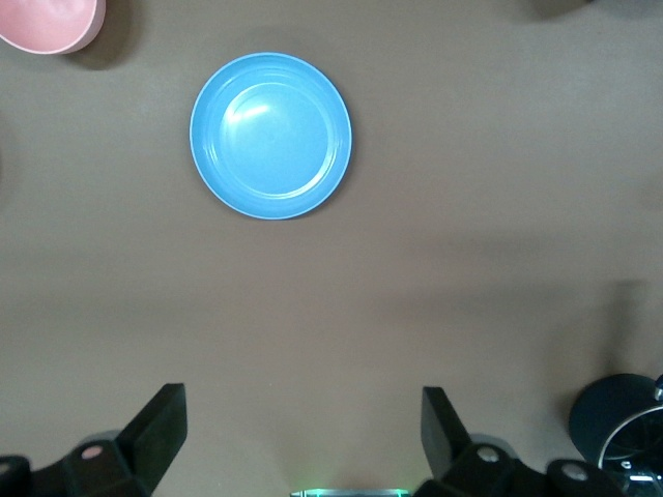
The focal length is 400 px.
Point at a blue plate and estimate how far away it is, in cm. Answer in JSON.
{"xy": [270, 134], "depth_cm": 50.3}
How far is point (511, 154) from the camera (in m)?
0.514
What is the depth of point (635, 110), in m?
0.500
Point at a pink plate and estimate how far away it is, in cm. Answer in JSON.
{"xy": [39, 26], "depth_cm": 46.8}
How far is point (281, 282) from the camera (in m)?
0.557
